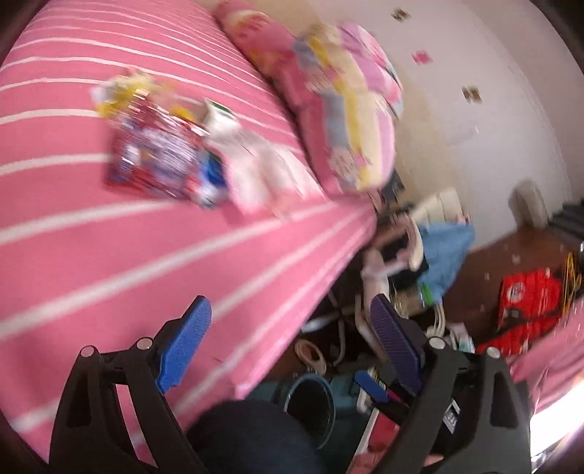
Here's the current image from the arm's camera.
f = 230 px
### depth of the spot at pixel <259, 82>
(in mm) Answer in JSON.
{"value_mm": 645}

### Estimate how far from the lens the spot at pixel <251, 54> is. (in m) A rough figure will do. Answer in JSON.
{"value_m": 0.65}

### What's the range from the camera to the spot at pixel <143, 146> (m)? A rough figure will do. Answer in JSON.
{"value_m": 0.17}

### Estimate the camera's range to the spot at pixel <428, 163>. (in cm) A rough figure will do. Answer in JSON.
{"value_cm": 149}

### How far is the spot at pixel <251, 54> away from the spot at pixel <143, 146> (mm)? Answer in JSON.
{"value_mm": 786}

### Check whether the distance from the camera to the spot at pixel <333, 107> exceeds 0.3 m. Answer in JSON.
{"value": true}

